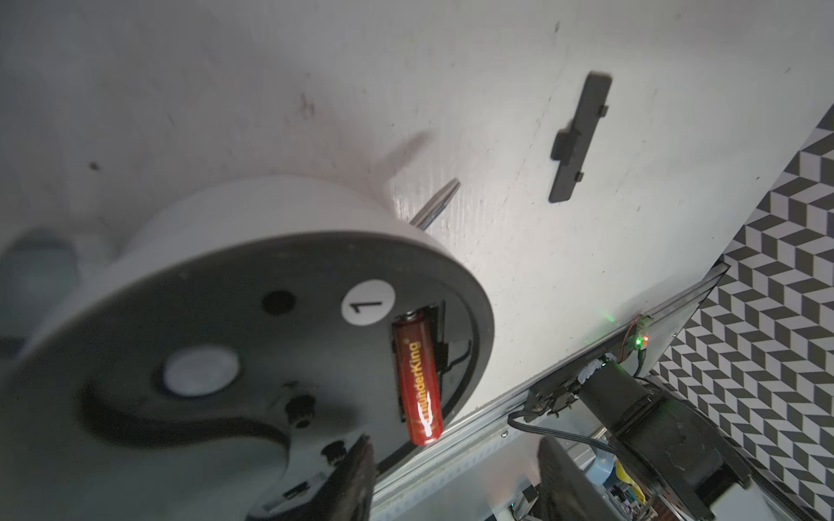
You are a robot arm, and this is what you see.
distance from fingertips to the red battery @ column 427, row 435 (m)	0.012
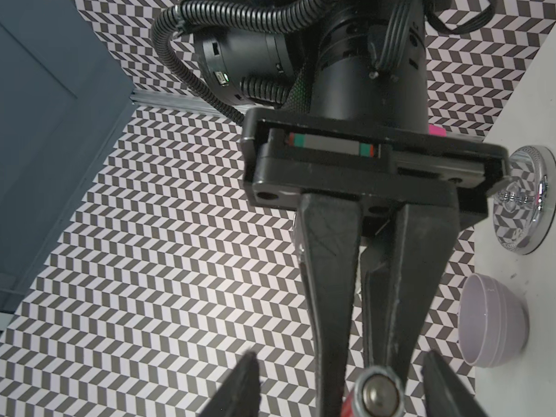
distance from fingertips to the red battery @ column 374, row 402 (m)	0.020
